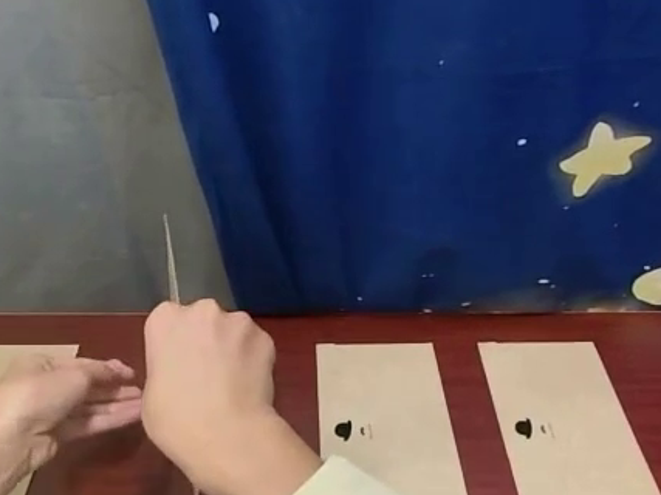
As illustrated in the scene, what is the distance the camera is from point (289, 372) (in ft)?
2.139

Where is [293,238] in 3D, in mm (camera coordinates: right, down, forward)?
(-32, -9, 632)

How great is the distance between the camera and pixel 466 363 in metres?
0.673

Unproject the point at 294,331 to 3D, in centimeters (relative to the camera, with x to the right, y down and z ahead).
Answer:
(-3.4, 8.9, 70.2)

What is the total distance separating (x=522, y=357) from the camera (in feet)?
2.226

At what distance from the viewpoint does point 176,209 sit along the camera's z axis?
0.610 metres

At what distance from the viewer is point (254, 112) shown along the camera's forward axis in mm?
538

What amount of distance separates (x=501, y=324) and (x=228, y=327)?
15.34 inches

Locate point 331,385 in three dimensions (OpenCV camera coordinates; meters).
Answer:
(0.000, 0.133, 0.641)

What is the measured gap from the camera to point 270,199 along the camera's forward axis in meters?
0.598

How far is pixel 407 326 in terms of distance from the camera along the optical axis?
2.332 ft

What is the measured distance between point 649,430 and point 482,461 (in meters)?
0.150

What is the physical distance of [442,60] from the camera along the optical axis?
1.679ft

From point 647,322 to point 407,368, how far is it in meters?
0.257

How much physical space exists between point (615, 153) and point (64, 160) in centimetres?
44.4

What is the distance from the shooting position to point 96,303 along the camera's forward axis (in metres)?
0.690
